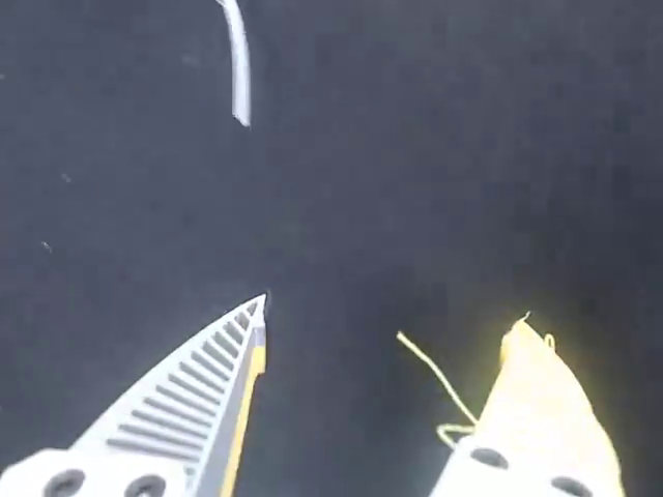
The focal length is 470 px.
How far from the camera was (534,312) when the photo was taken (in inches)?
7.62

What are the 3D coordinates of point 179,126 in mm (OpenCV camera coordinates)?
(-59, -48, 199)

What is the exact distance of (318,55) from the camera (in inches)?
7.67

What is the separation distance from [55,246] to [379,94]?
152 mm

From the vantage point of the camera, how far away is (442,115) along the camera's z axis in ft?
0.63

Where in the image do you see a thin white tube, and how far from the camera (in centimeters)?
[238, 62], 19.6 centimeters

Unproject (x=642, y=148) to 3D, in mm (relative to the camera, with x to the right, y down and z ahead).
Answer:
(129, -37, 188)

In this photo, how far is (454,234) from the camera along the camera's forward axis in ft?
0.64

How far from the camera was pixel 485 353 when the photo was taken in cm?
19.5

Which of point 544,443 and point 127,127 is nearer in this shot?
point 544,443

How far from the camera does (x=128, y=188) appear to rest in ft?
0.66

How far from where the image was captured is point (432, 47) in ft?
0.63

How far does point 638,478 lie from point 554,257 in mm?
100

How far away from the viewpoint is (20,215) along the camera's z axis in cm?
20.5

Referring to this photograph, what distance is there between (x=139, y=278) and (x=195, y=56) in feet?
0.32

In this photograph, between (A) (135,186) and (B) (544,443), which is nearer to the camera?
(B) (544,443)

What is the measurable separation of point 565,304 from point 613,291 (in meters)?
0.02

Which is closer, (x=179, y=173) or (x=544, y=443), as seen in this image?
(x=544, y=443)
